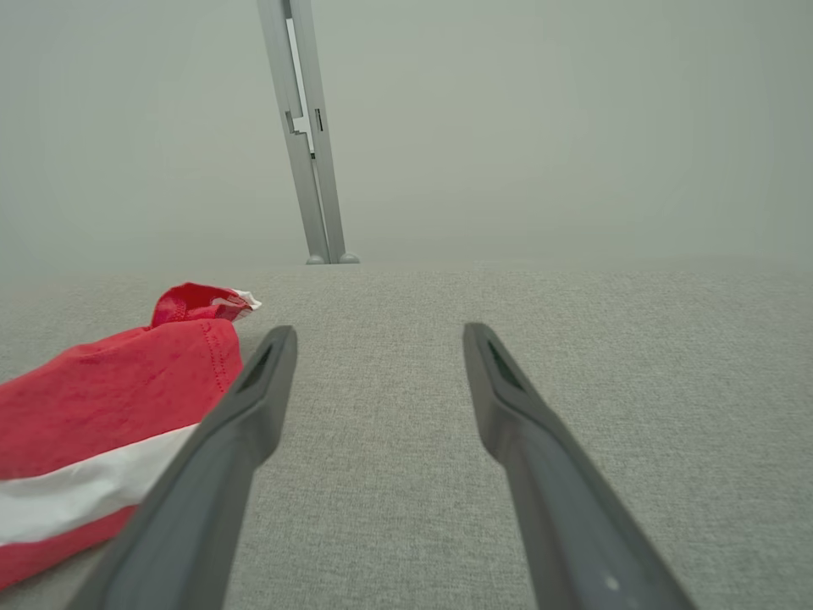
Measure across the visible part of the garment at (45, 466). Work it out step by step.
Real span: about 8.7 cm
Edge pixels: (7, 382), (82, 548)
Apparent span = sqrt((82 - 7)^2 + (548 - 382)^2) = 182 px
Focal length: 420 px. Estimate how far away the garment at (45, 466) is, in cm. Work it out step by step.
Distance = focal length * real span / apparent span = 420 * 8.7 / 182 = 20.1 cm
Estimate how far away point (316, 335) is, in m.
0.337
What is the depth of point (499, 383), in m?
0.086
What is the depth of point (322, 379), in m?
0.289
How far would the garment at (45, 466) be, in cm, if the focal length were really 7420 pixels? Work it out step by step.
Distance = focal length * real span / apparent span = 7420 * 8.7 / 182 = 354.7 cm
